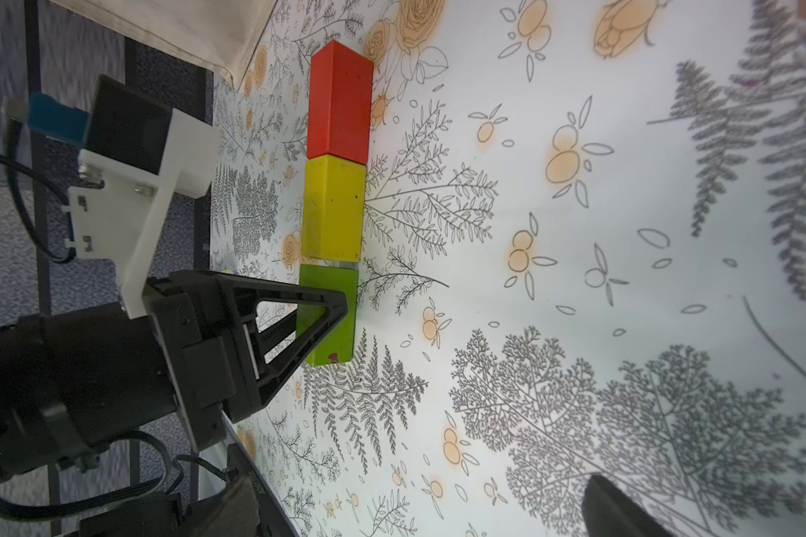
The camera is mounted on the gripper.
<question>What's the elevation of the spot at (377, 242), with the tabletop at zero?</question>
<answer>0 mm</answer>
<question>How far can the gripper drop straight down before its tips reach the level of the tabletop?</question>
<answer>67 mm</answer>
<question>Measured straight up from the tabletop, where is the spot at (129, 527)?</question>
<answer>116 mm</answer>
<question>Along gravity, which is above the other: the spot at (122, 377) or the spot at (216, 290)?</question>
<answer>The spot at (122, 377)</answer>
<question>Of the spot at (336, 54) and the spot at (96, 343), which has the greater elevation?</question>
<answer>The spot at (96, 343)</answer>
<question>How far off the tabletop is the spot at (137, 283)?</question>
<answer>119 mm</answer>
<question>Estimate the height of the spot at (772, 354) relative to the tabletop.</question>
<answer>0 mm</answer>
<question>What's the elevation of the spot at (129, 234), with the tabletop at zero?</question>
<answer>121 mm</answer>
